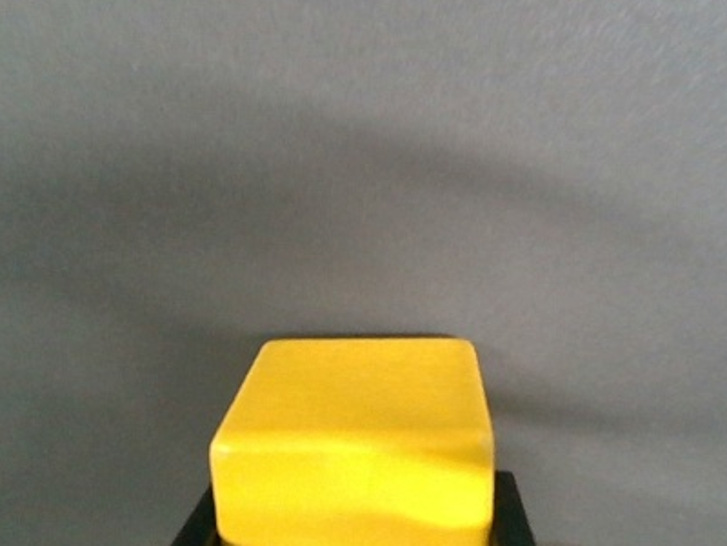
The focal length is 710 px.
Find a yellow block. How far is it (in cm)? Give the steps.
Pixel: (351, 448)
Edge pixels: (217, 502), (491, 502)
Size in pixels = 491 - 217 = 274 px
True size ≈ 5.0 cm
Depth = focal length × true size / size in pixels = 710 × 5.0 / 274 = 13.0 cm
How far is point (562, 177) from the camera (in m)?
0.165
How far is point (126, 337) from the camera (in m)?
0.175
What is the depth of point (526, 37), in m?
0.158
